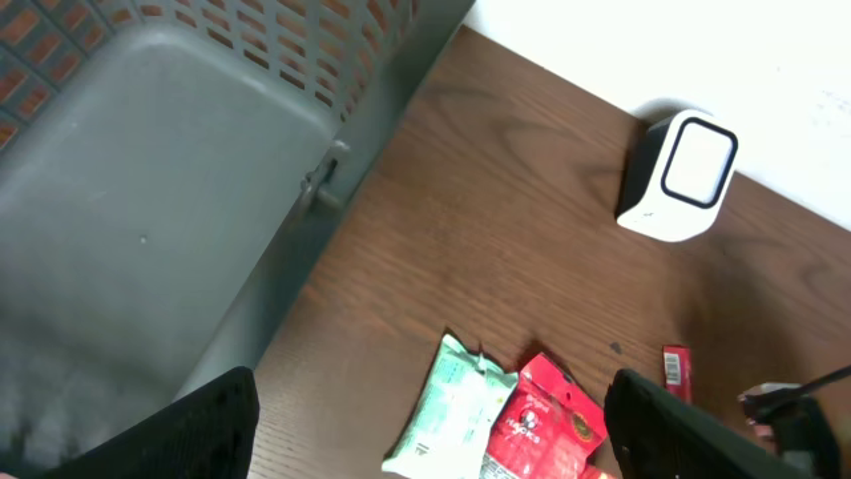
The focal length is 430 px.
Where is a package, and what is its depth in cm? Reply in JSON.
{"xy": [439, 453], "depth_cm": 38.0}
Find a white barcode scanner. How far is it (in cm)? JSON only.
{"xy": [681, 166], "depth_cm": 44.4}
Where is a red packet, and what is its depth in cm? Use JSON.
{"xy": [674, 353], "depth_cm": 48.3}
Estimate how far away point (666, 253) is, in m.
0.51
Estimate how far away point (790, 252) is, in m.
0.55
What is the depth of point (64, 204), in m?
0.35
